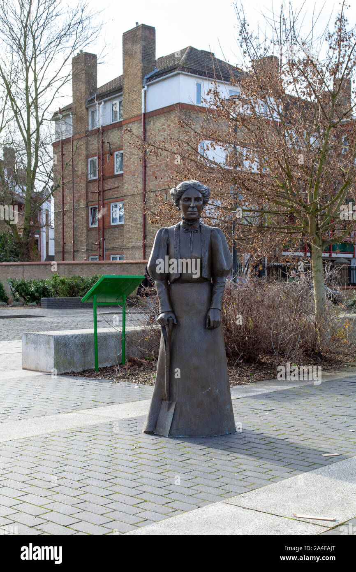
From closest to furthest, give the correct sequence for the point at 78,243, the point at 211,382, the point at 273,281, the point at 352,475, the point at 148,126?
the point at 352,475 < the point at 211,382 < the point at 273,281 < the point at 148,126 < the point at 78,243

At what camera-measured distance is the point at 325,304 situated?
10.6 m

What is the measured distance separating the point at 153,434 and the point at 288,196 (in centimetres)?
601

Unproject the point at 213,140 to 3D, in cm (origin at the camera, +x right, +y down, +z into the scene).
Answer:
(71, -289, 1159)

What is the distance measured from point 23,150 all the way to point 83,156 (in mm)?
5147

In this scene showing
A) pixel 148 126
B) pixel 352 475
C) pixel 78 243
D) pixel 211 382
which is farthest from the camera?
pixel 78 243

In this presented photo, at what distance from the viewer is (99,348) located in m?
9.66

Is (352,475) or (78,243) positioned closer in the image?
(352,475)

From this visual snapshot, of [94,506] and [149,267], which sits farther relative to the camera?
[149,267]

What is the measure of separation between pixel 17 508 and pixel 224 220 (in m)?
8.30

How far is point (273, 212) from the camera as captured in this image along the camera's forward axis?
34.9 feet

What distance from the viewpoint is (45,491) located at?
3.95m

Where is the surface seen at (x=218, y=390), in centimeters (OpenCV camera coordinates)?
(38, 98, 548)

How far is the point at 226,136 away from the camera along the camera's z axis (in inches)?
453

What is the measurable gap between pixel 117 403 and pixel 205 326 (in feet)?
6.65

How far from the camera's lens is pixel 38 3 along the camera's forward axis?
30281mm

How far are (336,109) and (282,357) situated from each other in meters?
4.61

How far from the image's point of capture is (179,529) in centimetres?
326

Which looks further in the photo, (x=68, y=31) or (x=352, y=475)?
(x=68, y=31)

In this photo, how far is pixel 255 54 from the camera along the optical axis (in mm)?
11070

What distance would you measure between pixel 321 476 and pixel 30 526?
82.6 inches

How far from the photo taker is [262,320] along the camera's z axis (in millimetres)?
9484
